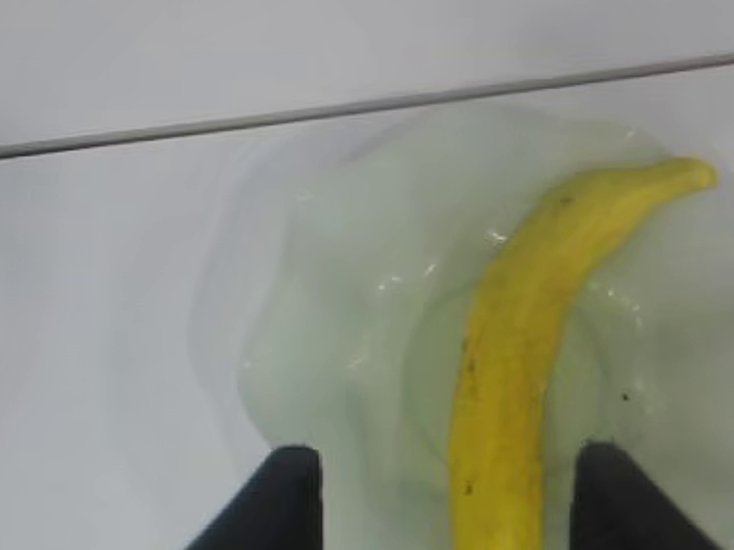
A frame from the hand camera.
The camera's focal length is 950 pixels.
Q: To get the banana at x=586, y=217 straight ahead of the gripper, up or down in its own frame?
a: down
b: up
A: a
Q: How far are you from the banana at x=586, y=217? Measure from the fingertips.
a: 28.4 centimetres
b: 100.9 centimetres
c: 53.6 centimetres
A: a
